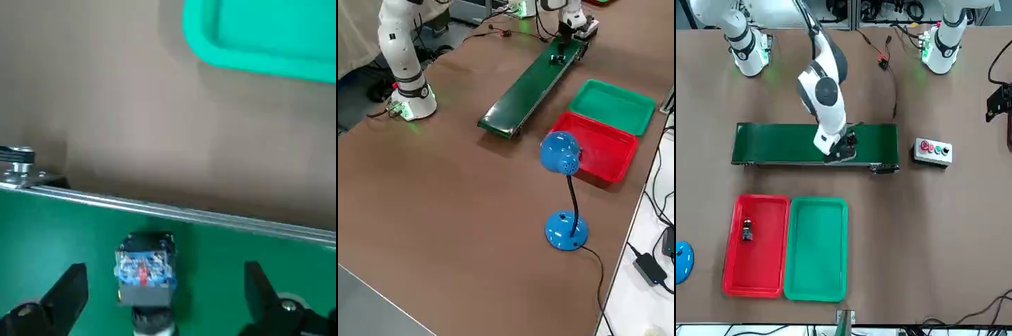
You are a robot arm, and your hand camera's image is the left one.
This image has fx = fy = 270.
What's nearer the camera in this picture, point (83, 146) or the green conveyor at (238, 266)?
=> That would be the green conveyor at (238, 266).
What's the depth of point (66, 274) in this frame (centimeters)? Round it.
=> I'd say 13 cm.
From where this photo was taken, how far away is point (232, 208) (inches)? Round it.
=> The depth is 10 in.
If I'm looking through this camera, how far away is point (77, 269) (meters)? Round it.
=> Maybe 0.13 m.
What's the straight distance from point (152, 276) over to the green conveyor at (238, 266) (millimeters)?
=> 64 mm or so.
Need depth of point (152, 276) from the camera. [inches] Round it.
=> Its depth is about 7 in.
